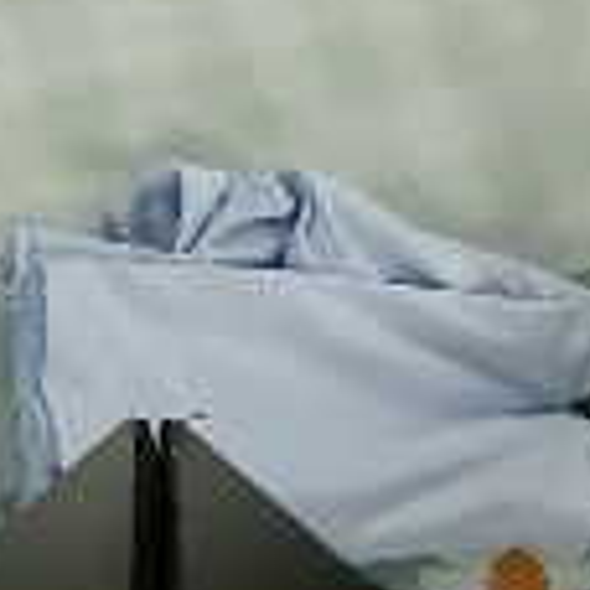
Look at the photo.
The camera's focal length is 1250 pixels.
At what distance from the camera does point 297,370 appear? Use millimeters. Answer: 528
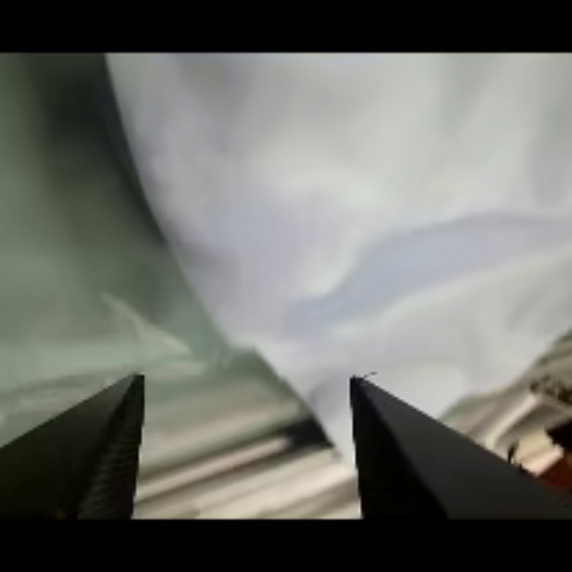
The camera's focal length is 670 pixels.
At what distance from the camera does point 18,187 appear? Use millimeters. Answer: 123
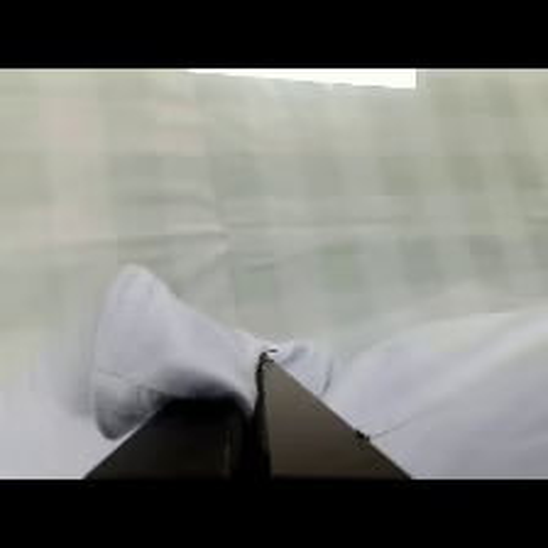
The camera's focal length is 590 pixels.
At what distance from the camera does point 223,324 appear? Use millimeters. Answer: 415
